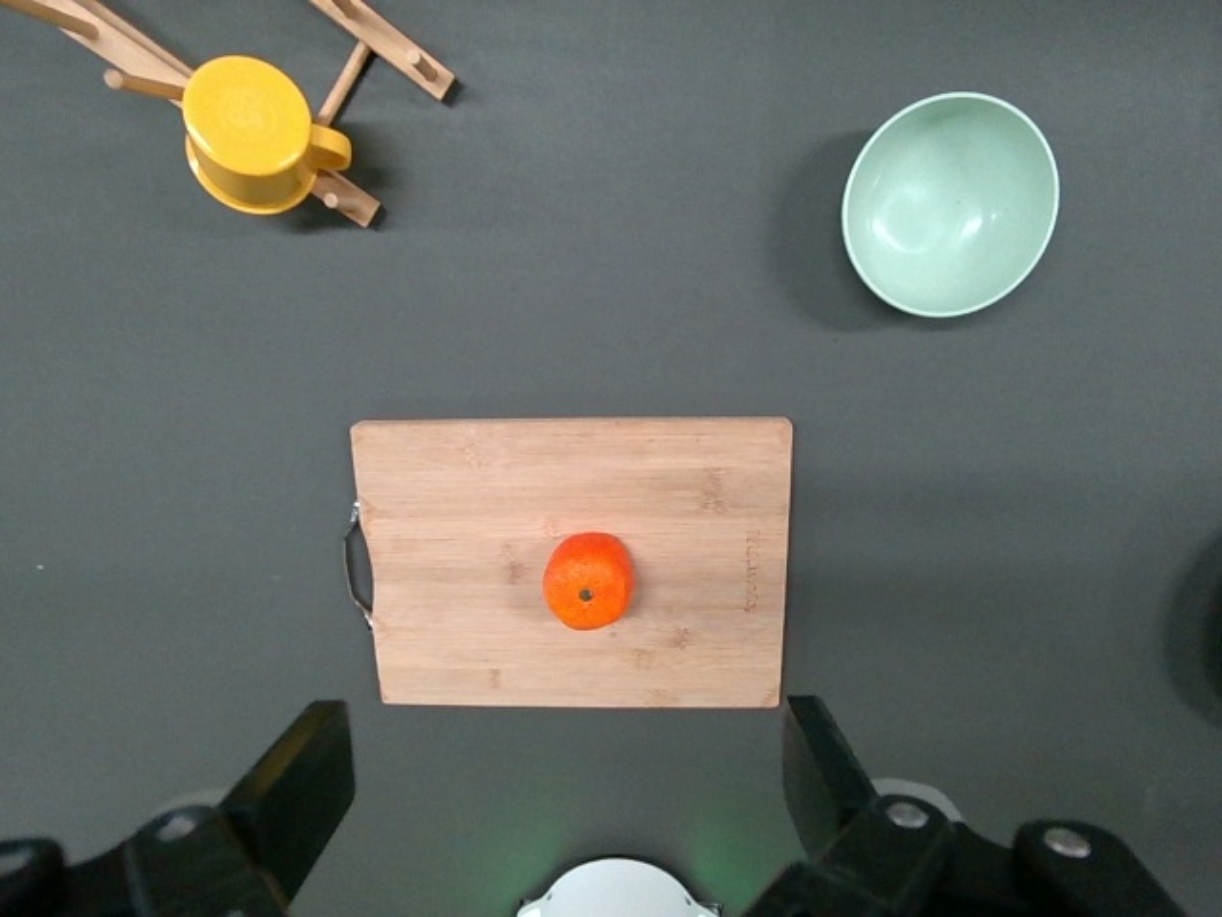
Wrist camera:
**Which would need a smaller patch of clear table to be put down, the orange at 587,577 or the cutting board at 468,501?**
The orange.

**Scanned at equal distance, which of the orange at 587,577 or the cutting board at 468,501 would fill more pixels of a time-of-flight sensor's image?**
The cutting board.

